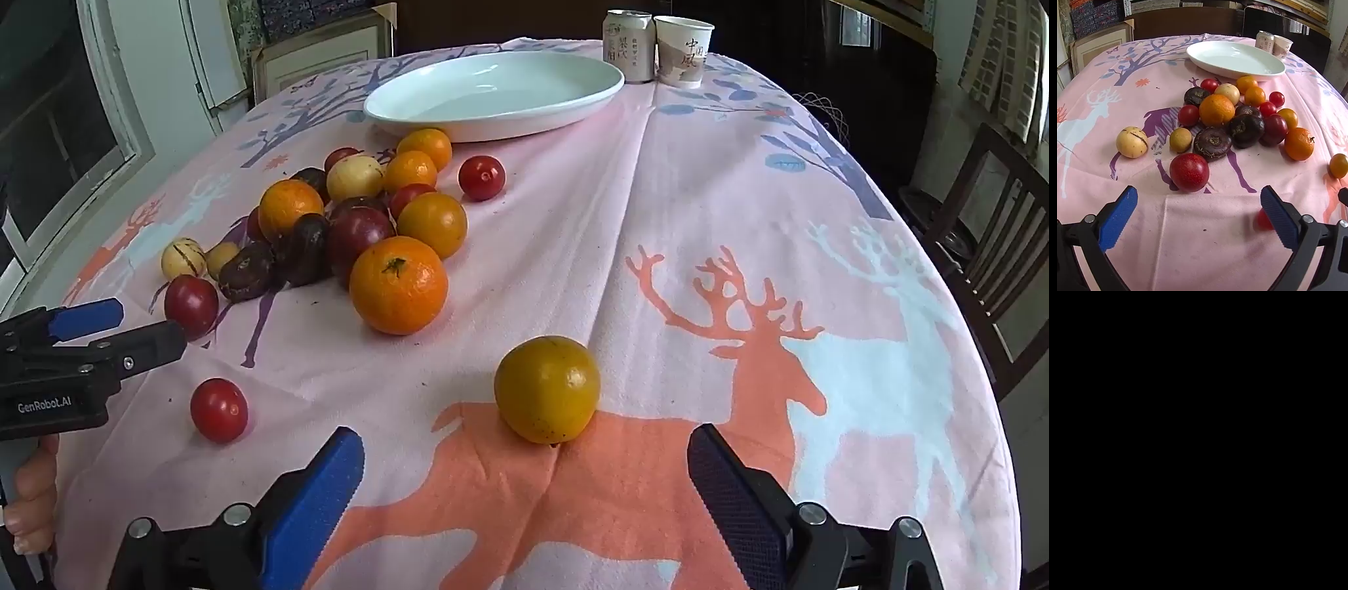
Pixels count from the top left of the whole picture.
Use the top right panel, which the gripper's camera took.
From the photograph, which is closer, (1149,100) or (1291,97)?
(1149,100)

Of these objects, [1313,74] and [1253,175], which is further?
[1313,74]

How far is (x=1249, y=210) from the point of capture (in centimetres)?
13.9

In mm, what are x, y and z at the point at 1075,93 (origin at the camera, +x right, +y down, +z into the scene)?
(-316, -130, 256)

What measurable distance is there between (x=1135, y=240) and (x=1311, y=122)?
322mm

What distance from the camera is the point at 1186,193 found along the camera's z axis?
0.494 feet

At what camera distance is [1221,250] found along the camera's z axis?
0.115 metres

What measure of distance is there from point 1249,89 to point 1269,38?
0.321 m

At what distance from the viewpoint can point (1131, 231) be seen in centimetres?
12.0

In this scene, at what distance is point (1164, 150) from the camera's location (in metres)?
0.183

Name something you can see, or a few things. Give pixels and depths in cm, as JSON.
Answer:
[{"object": "red plum", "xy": [1190, 172], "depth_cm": 13.1}, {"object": "small red tomato", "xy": [1260, 219], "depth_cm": 13.0}]

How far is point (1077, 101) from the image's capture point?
238mm

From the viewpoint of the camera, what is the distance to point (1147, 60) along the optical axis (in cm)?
34.9

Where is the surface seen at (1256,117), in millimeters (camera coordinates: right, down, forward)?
(67, -34, 174)

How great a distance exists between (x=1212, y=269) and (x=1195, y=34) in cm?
128.8

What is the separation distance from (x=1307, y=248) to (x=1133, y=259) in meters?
0.143

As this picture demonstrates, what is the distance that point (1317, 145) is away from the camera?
0.636 feet

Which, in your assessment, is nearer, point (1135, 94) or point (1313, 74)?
point (1135, 94)
